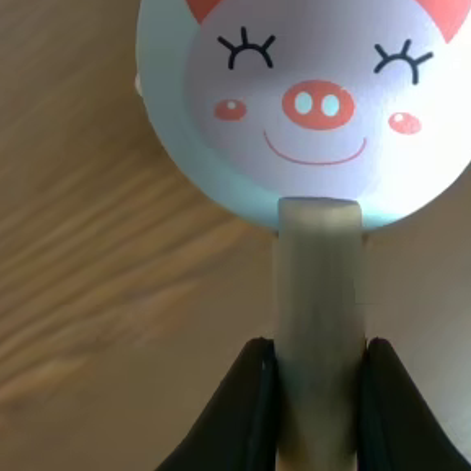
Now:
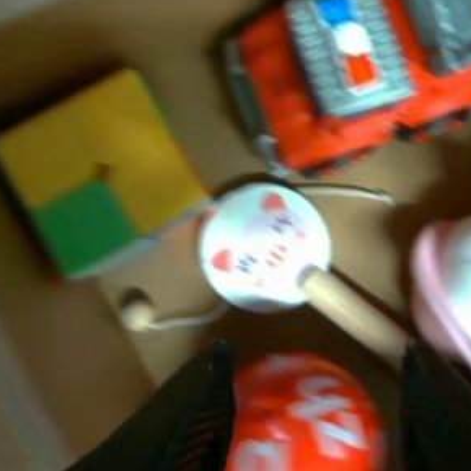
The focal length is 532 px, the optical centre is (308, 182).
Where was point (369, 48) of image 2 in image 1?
out of view
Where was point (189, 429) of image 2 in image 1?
on the gripper
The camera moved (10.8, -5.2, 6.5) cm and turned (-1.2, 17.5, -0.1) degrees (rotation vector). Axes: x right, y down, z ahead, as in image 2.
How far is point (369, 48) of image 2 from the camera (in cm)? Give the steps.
Same point in image 1: out of view, so can't triangulate
Depth ≈ 15.0 cm
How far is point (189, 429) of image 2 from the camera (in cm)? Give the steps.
Same point in image 1: it moves with the camera, so can't triangulate
Depth ≈ 6.9 cm
